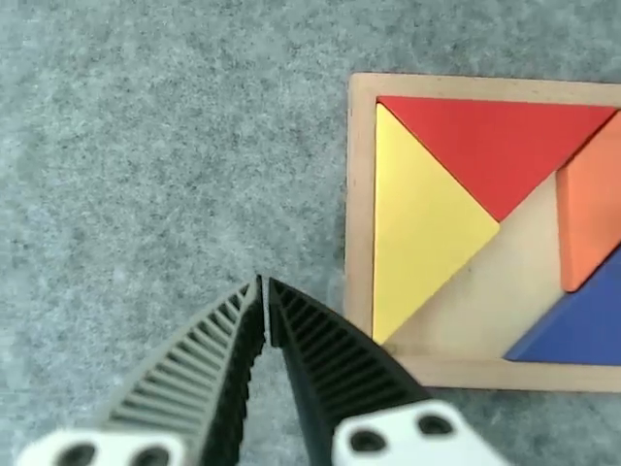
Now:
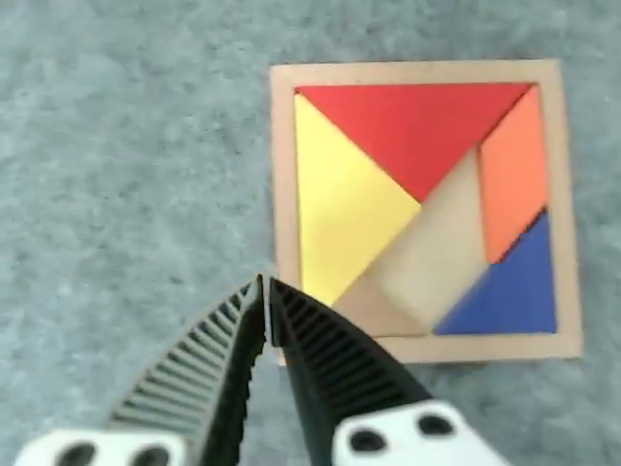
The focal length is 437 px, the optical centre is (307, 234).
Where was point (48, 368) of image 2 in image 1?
[91, 355]
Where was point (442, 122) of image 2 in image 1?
[527, 144]
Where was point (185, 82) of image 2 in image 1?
[263, 78]
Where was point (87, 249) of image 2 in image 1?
[146, 236]
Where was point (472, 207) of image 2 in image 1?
[548, 235]
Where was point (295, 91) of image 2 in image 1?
[377, 100]
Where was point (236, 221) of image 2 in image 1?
[300, 224]
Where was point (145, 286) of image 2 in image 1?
[200, 281]
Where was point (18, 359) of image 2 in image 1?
[62, 341]
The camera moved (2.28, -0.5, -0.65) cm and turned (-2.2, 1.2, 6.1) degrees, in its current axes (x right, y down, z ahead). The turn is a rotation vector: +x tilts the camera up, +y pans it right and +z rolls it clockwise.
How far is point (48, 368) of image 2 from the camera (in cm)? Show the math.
Match in image 1: (91, 355)
Lens distortion: small
Without the rotation = (91, 355) rotated by (2.2, -1.2, -6.1) degrees = (95, 361)
Shift in x = 95 - 48 = 47 px
Pixels from centre = 95 - 307 = -212 px
Depth = (focal length · move right - pixels from centre · move ahead) / shift = (437 · 2.28 - (-212) · (-0.65)) / 47 = (996.36 - 137.8) / 47 = 858.56 / 47 = 18.3 cm
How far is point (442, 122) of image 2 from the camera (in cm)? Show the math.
Match in image 1: (527, 144)
Lens distortion: small
Without the rotation = (527, 144) rotated by (2.2, -1.2, -6.1) degrees = (506, 105)
Shift in x = 506 - 442 = 64 px
Pixels from centre = 506 - 307 = 199 px
Depth = (focal length · move right - pixels from centre · move ahead) / shift = (437 · 2.28 - 199 · (-0.65)) / 64 = (996.36 - (-129.35)) / 64 = 1125.71 / 64 = 17.6 cm
